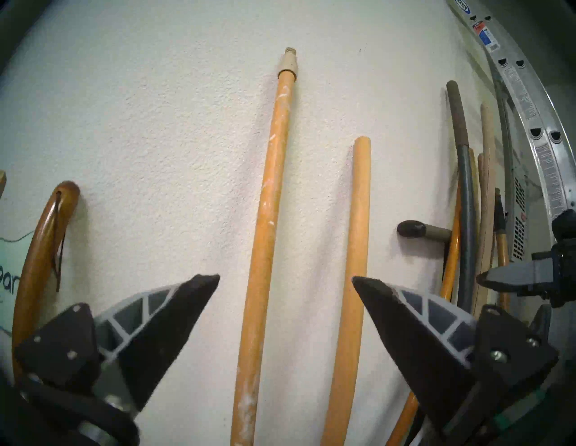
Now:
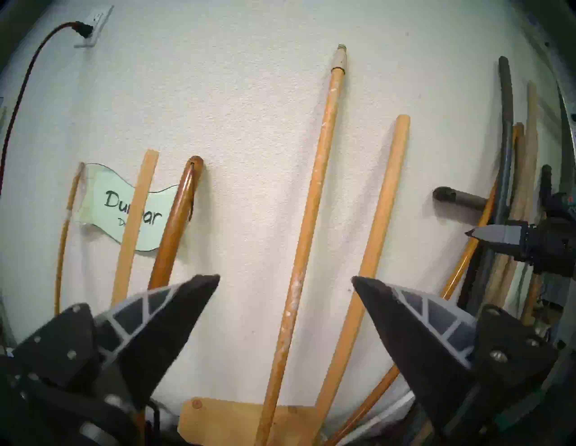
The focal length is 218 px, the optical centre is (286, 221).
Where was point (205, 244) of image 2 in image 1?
hidden
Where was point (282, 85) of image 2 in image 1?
[210, 88]
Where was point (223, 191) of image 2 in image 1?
[111, 239]
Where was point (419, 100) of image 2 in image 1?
[374, 125]
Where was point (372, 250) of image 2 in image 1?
[351, 316]
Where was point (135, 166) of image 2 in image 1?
out of view
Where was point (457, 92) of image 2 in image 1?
[410, 118]
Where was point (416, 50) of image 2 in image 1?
[368, 69]
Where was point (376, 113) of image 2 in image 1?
[330, 135]
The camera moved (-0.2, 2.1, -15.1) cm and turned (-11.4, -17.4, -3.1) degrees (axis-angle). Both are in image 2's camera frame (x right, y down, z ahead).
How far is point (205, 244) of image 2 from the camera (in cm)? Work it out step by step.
Same point in image 1: hidden, so can't triangulate
Depth: about 45.9 cm
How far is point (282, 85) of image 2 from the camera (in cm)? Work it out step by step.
Same point in image 1: (210, 88)
Lens distortion: too large to triangulate
Depth: about 41.9 cm
